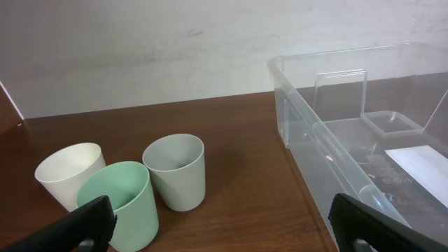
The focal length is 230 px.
Input: In terms of the image's left and right, which way does the container at (361, 100) go to reach the pale green cup at (120, 182)?
Output: left
Input: quick one: in the image, would the pale green cup at (120, 182) go down or up to get to the container at (361, 100)?
Output: up
Input: depth check: moving the container at (361, 100) to the pale green cup at (120, 182), does it go closer to the camera or farther from it?
Output: closer
